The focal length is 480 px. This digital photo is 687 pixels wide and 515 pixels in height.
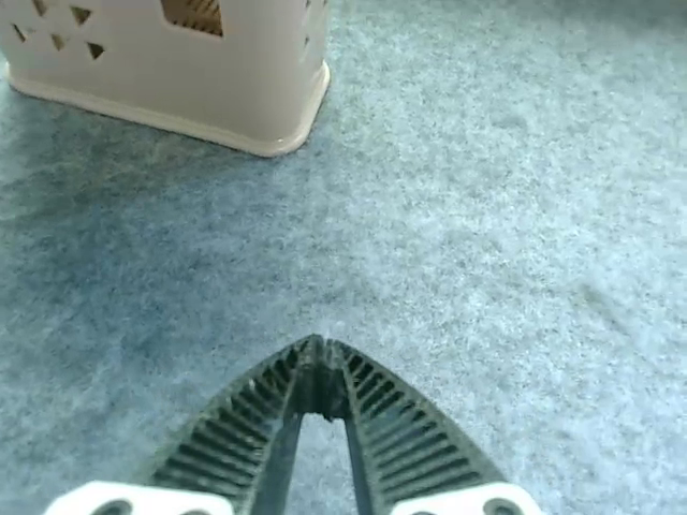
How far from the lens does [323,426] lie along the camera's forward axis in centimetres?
16.5

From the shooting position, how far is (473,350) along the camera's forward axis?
0.186 meters

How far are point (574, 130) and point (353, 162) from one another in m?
0.122

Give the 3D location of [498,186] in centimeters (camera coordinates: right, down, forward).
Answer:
(6.7, -3.4, 22.8)

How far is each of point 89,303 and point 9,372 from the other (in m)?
0.033

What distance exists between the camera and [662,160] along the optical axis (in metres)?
0.252

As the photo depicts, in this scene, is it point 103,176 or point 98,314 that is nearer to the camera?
point 98,314

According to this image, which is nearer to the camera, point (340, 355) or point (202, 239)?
point (340, 355)

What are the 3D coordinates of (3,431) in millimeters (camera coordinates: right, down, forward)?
(-111, 55, 152)

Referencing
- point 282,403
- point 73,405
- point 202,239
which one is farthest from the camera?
point 202,239

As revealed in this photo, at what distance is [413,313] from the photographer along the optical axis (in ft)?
0.623

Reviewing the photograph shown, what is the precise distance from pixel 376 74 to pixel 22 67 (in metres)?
0.165

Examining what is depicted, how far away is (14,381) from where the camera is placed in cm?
16.0

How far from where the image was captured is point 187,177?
0.209 m

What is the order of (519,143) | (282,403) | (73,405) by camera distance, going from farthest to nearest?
1. (519,143)
2. (73,405)
3. (282,403)

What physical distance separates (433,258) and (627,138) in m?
0.138

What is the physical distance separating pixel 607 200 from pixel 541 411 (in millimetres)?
114

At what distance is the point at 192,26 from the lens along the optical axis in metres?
0.184

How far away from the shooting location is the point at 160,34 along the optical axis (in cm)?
18.5

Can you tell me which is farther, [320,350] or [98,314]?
[98,314]

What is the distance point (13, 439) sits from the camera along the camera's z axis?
152 millimetres

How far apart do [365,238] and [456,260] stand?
40mm

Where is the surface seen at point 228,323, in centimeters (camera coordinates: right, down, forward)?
(-4.7, 2.4, 17.8)
